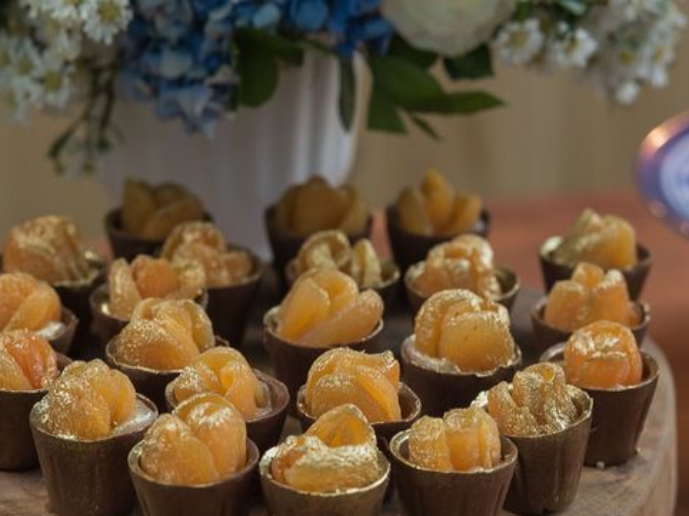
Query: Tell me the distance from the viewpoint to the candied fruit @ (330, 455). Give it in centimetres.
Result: 73.8 cm, roughly.
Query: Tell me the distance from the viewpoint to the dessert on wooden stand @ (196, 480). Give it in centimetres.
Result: 74.6 cm, roughly.
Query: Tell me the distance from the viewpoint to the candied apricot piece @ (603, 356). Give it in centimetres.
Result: 81.3 cm, roughly.
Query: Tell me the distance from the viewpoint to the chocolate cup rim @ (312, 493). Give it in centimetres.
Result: 73.6 cm, roughly.
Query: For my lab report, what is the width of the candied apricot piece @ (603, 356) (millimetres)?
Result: Something like 24 mm.
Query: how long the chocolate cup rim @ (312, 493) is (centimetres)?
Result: Somewhere around 3.7 cm.
